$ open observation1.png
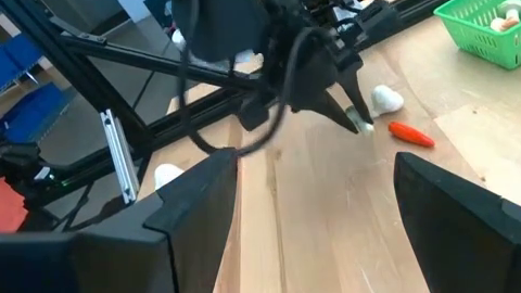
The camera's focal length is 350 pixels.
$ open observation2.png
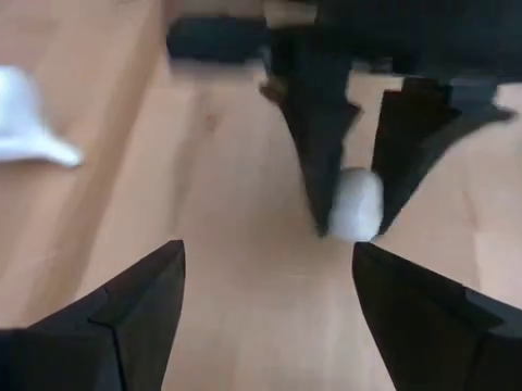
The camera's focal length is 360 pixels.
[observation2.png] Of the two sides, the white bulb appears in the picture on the right.
